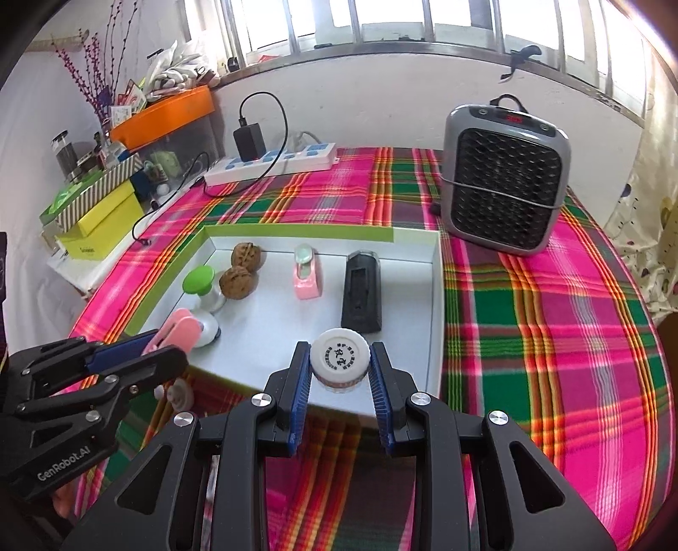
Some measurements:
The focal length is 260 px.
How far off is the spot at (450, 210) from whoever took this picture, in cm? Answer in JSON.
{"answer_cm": 22}
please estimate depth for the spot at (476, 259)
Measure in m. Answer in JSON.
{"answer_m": 0.22}
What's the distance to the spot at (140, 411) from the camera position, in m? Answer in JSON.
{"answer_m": 0.15}
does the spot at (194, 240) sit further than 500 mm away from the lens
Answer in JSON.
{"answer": false}
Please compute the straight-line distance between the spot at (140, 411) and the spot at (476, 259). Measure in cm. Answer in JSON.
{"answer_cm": 33}
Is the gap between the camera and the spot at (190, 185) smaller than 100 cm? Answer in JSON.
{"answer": true}
